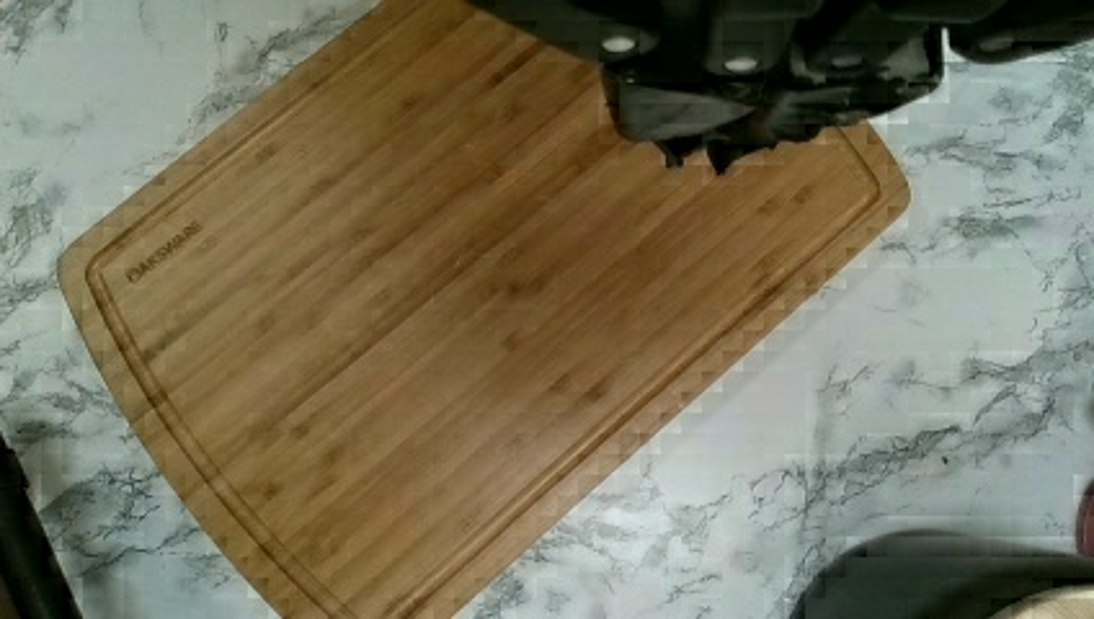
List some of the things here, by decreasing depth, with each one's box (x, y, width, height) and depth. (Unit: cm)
- wooden cutting board: [62, 0, 846, 619], 44.1 cm
- black plastic part: [0, 438, 80, 181], 36.9 cm

